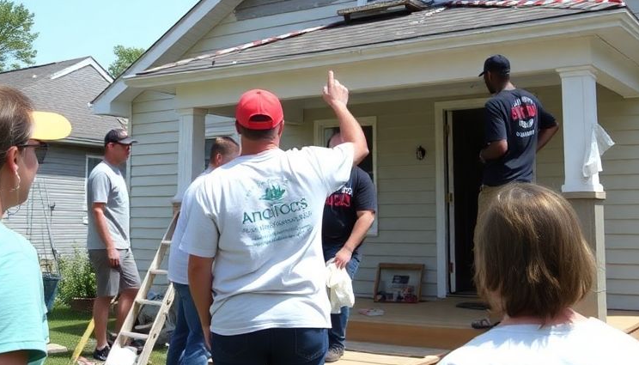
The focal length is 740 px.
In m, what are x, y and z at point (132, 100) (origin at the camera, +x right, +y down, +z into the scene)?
(-2.89, -1.28, 11.33)

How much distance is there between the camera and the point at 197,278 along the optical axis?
292cm

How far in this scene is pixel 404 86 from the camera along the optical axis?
7309 mm

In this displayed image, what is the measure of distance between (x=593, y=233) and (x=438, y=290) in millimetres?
3158

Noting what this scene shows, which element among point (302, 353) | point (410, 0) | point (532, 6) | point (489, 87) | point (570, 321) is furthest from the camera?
point (410, 0)

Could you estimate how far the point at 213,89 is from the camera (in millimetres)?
8538

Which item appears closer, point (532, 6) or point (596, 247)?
point (596, 247)

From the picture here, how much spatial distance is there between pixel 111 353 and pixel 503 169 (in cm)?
366

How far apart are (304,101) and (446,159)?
76.3 inches

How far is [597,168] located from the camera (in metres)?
6.18

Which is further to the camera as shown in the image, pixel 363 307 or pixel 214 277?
pixel 363 307

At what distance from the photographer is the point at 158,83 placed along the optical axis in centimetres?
886

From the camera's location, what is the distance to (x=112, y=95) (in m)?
11.1

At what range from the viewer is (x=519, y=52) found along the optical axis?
21.6ft

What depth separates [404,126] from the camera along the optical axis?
943 cm

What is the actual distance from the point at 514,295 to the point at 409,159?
799 centimetres

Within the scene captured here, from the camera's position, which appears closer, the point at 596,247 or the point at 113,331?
the point at 596,247

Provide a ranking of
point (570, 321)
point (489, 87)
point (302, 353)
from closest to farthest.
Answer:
point (570, 321) → point (302, 353) → point (489, 87)

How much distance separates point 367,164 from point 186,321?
5.00 m

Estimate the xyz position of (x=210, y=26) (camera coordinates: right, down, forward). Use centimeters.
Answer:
(-161, -231, 1082)

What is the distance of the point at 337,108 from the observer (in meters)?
3.22

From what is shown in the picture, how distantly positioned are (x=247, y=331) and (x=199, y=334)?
2.33 meters

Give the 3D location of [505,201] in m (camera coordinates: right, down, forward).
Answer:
(0.37, 0.04, 1.49)
